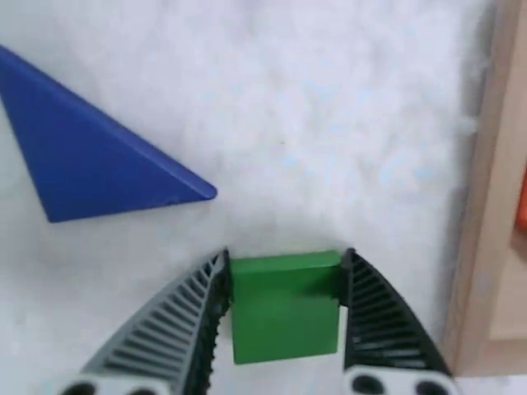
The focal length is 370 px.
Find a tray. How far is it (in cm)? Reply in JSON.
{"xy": [486, 206], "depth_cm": 11.0}
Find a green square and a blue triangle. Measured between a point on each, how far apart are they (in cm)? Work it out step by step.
Green square: at (284, 311), depth: about 11.5 cm
Blue triangle: at (91, 164), depth: about 9.8 cm
Difference in the image plane: about 6.8 cm
Depth difference = 11.5 - 9.8 = 1.7 cm
Distance = sqrt(difference in the image plane^2 + depth difference^2) = sqrt(6.8^2 + 1.7^2) = 7.0 cm
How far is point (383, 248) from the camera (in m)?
0.12
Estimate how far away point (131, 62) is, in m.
0.10
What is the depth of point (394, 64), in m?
0.10
